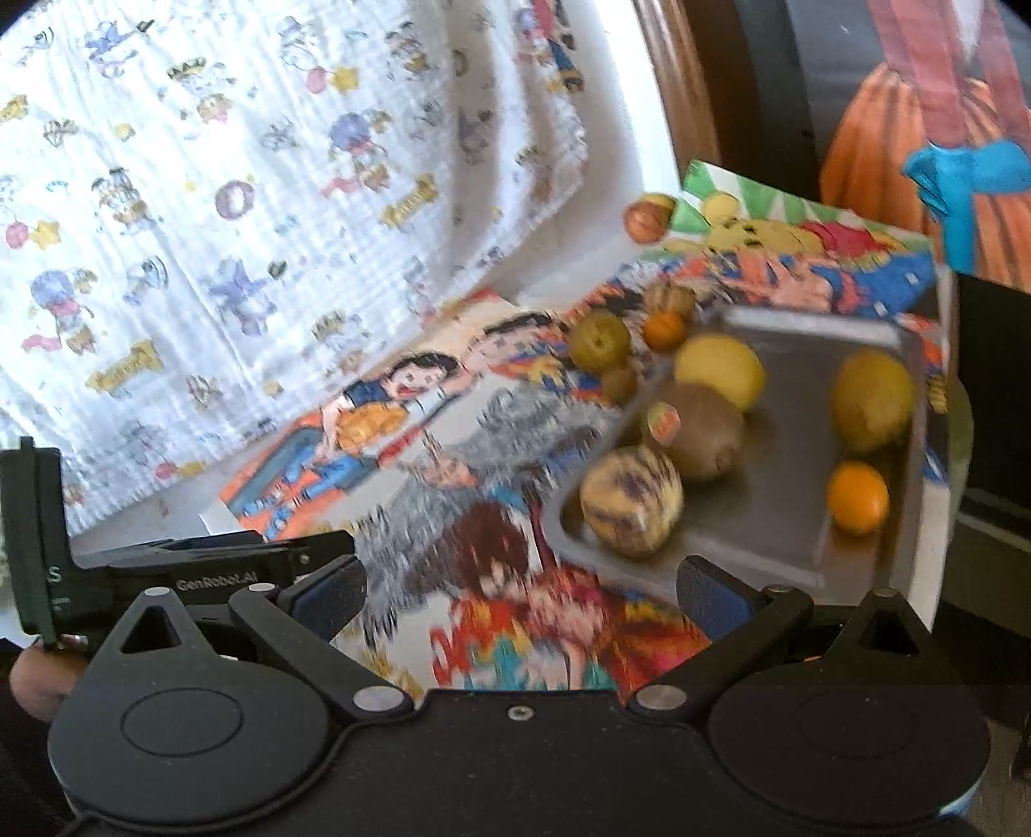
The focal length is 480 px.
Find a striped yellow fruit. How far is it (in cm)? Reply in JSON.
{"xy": [632, 503], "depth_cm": 22.6}
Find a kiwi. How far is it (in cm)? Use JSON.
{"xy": [700, 438], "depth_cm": 25.1}
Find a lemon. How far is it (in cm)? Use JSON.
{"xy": [719, 371], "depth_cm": 28.6}
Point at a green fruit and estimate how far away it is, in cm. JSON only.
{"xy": [600, 348], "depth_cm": 35.7}
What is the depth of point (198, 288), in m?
0.32
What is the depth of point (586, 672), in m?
0.20
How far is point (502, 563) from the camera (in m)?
0.26
